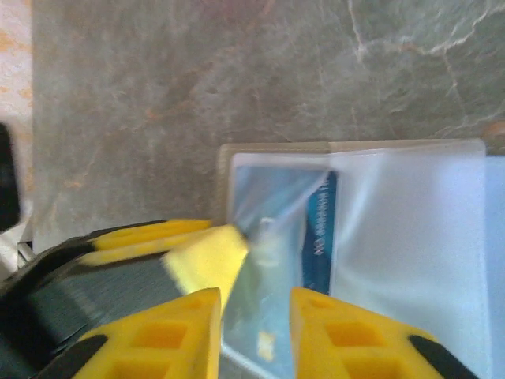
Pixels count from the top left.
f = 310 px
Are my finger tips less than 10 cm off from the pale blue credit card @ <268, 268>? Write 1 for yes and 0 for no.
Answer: 1
